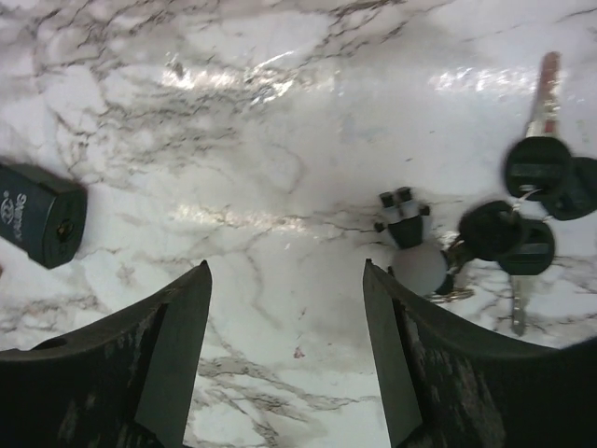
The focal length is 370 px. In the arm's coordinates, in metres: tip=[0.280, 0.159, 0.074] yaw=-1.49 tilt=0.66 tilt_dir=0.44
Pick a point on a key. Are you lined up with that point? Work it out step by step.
Key: pixel (537, 163)
Spot straight below the gripper: (319, 233)
Gap right in the picture ≈ 0.102 m
Gap up in the picture ≈ 0.041 m
Picture right, in the arm's axes = (cos(yaw), sin(yaw)) = (cos(-1.49), sin(-1.49)) = (0.081, -0.997)
Picture up, in the arm's axes = (-sin(yaw), cos(yaw)) = (0.997, 0.081)
Move = gap right · picture right + gap up · picture up = 0.102 · (0.081, -0.997) + 0.041 · (0.997, 0.081) = (0.049, -0.098) m
Target = tip + move = (0.280, 0.159) + (0.049, -0.098) = (0.329, 0.061) m
Length of the move = √(0.049² + (-0.098)²) = 0.110 m
Lined up (within 0.02 m)? 0.110 ≥ 0.02, so no
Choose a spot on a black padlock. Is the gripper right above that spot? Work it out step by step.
Black padlock: pixel (42, 205)
Spot straight below the gripper: (319, 233)
Gap right in the picture ≈ -0.163 m
Gap up in the picture ≈ 0.015 m
Picture right, in the arm's axes = (cos(yaw), sin(yaw)) = (cos(-1.49), sin(-1.49)) = (0.081, -0.997)
Picture up, in the arm's axes = (-sin(yaw), cos(yaw)) = (0.997, 0.081)
Move = gap right · picture right + gap up · picture up = -0.163 · (0.081, -0.997) + 0.015 · (0.997, 0.081) = (0.002, 0.164) m
Target = tip + move = (0.280, 0.159) + (0.002, 0.164) = (0.282, 0.323) m
Length of the move = √(0.002² + 0.164²) = 0.164 m
Lined up (within 0.02 m)? 0.164 ≥ 0.02, so no
